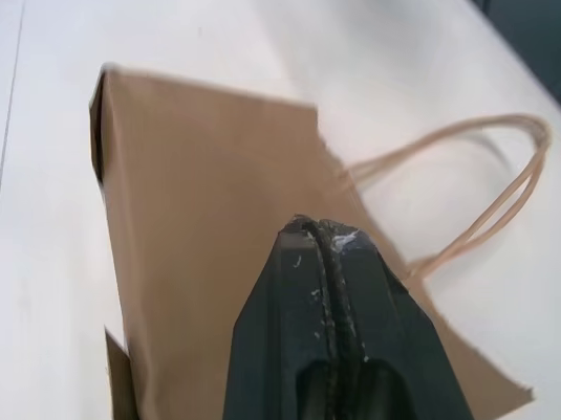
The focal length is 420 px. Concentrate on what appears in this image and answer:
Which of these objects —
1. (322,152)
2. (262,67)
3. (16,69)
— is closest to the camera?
(322,152)

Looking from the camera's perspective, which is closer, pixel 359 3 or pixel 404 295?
pixel 404 295

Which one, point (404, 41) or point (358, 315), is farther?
point (404, 41)

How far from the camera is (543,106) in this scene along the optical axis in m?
0.233

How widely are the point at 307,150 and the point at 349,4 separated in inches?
5.90

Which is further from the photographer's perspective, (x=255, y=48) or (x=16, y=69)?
(x=16, y=69)

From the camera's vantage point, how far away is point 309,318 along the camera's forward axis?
6.2 cm

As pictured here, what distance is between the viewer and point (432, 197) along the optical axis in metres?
0.224

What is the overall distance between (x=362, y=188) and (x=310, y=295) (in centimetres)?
17.8

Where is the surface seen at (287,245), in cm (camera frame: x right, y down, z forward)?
(0.1, 0.7, 7.6)

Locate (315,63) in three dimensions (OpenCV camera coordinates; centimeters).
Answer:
(2.5, -10.5, 29.0)

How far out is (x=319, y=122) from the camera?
0.868ft

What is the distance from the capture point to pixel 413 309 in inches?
2.60

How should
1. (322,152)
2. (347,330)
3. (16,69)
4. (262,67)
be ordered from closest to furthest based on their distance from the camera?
(347,330) → (322,152) → (262,67) → (16,69)

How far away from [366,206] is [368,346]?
17.8 centimetres

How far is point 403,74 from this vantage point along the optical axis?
10.50 inches

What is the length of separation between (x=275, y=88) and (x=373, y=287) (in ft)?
0.797

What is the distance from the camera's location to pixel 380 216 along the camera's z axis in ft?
0.743

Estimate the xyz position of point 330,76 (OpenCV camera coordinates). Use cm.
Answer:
(3.4, -9.2, 28.0)

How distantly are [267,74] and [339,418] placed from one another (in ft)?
0.872

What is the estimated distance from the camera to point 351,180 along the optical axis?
240 millimetres

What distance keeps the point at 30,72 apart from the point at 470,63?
0.376 metres

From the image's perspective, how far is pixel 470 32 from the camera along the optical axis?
27.0 centimetres
